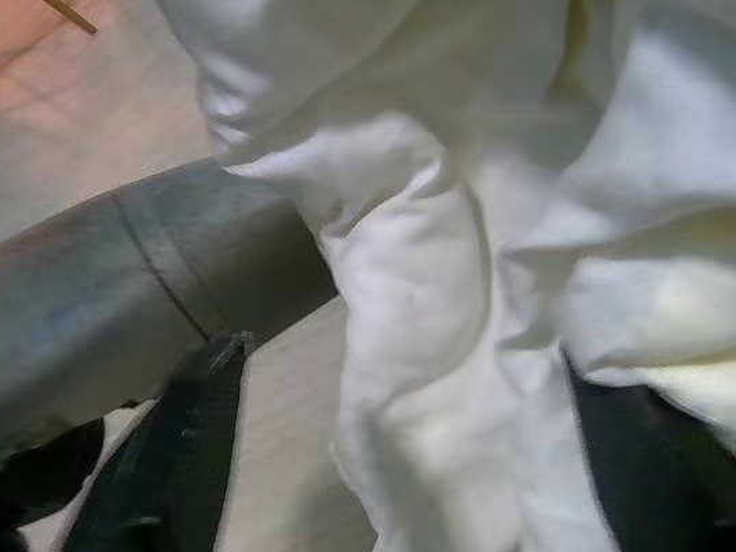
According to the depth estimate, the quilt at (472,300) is 12cm from the camera.
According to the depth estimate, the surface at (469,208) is 13cm from the camera.
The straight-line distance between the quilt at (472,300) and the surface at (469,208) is 2cm.
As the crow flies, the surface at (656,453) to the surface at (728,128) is 4cm.
